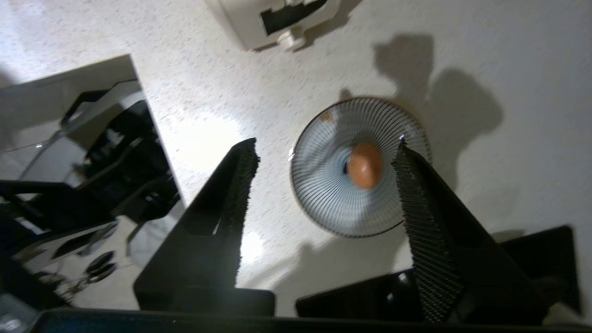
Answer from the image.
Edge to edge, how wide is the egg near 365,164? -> 4.3 centimetres
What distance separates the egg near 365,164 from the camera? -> 35.5 centimetres
